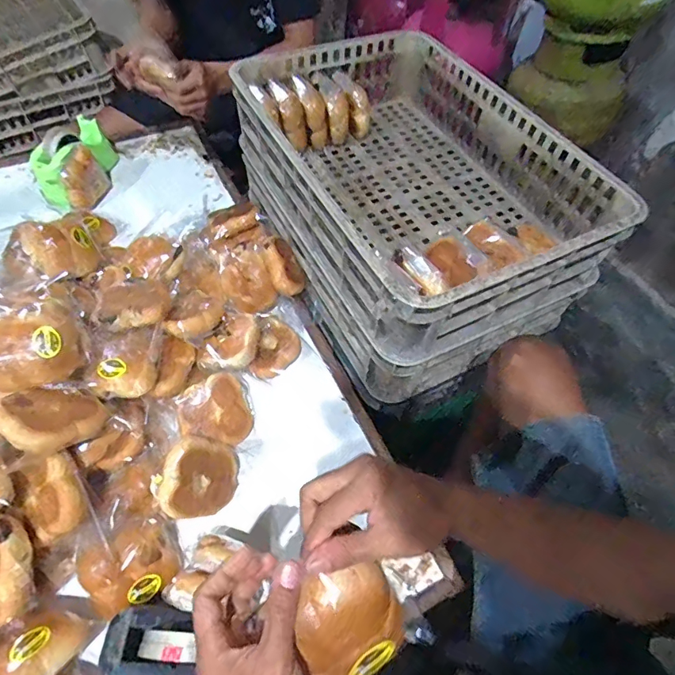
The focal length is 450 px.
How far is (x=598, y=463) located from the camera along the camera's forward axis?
0.499 metres

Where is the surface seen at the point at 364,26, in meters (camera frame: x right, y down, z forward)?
(0.079, -0.927, 1.346)

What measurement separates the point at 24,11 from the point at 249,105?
3.671 ft

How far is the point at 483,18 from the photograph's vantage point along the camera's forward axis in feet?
3.591

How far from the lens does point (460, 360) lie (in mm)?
708

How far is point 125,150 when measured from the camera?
1.080 m

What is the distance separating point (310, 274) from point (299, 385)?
0.194m

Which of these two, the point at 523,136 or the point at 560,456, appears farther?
the point at 523,136

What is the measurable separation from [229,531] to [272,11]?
1.002 metres

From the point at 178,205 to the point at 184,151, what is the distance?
176mm

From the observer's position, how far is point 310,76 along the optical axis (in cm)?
82.8

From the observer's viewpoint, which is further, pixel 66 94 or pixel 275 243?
pixel 66 94

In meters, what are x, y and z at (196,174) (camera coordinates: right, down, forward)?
(-0.328, -0.378, 1.048)

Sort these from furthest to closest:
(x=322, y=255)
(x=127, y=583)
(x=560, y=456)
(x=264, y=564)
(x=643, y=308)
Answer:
(x=643, y=308) > (x=322, y=255) > (x=127, y=583) > (x=560, y=456) > (x=264, y=564)

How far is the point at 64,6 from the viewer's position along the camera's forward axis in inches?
54.05

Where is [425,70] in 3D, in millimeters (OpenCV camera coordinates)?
(168, -512, 867)

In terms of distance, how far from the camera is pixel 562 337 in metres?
1.065

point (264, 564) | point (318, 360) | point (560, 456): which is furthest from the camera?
point (318, 360)

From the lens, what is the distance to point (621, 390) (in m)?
1.035

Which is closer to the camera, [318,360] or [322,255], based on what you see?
[322,255]

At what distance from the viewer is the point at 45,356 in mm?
579

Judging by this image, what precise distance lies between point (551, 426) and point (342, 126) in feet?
1.980

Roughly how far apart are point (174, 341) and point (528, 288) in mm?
531
